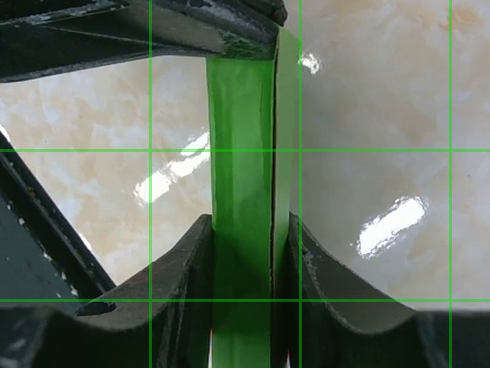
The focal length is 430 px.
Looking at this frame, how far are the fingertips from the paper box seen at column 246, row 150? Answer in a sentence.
The distance from the fingertips to the paper box seen at column 246, row 150 is 38 mm.
